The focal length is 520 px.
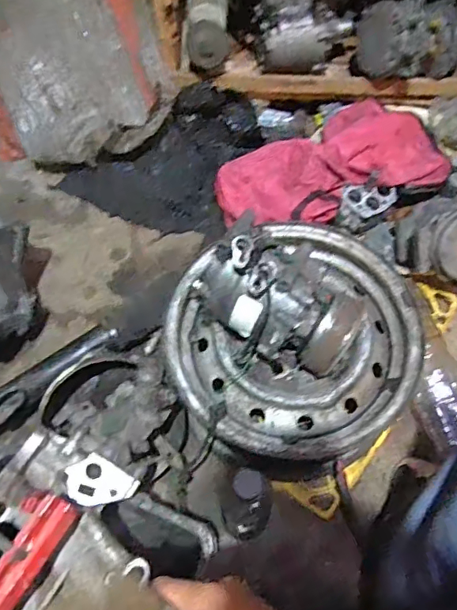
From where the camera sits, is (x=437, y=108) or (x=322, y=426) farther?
(x=437, y=108)

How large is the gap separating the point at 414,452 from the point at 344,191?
42.7 cm

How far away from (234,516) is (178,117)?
0.698m

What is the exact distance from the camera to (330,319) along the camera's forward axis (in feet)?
2.023

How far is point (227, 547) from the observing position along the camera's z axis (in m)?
0.705

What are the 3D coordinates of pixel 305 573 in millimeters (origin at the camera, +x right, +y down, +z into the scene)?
(107, 371, 696)

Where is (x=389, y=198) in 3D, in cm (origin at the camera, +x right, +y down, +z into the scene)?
(26.5, -17.5, 85.4)

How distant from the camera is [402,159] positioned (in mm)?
854

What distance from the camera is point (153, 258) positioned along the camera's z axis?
0.929 metres

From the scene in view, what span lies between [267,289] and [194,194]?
1.480ft

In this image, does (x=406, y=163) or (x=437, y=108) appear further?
(x=437, y=108)

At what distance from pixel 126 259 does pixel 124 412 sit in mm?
371

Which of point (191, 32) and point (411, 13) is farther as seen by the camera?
point (191, 32)

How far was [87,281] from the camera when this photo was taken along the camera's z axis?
3.036ft

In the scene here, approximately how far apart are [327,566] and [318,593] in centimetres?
3.8

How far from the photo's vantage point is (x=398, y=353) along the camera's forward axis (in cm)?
71.5

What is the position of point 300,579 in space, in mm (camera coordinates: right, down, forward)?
(99, 378, 693)

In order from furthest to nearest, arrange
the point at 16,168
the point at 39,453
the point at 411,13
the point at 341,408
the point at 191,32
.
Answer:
the point at 16,168 > the point at 191,32 > the point at 411,13 > the point at 341,408 > the point at 39,453

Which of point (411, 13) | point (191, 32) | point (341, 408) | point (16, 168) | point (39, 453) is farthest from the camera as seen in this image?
point (16, 168)

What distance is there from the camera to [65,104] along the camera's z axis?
0.950 meters

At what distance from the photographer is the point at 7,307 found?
0.756 metres

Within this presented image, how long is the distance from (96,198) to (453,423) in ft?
2.381

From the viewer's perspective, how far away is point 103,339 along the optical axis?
78.0 cm
